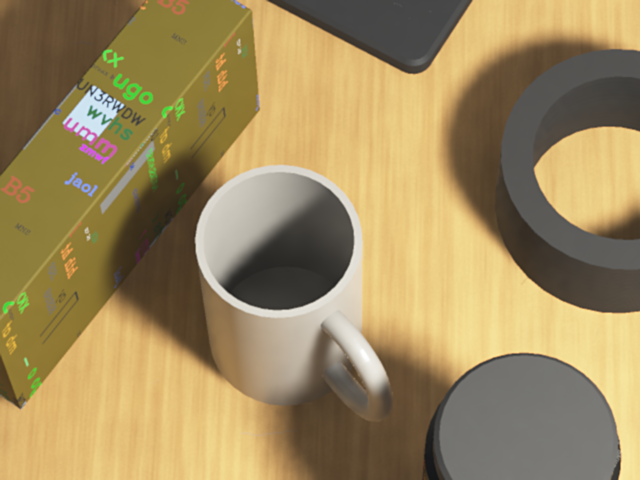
> If I'm looking through this camera, how far away is the mug at pixel [288, 265]? (in mm)
About 1051 millimeters.
> If I'm looking through this camera, how far away is the point at [470, 313]? (in mm)
About 1046 millimeters.
> If I'm looking through this camera, how far away is the point at [73, 328]? (in mm)
About 1031 millimeters.
> If I'm looking through this camera, how far away is the point at [141, 126]? (in mm)
About 982 millimeters.
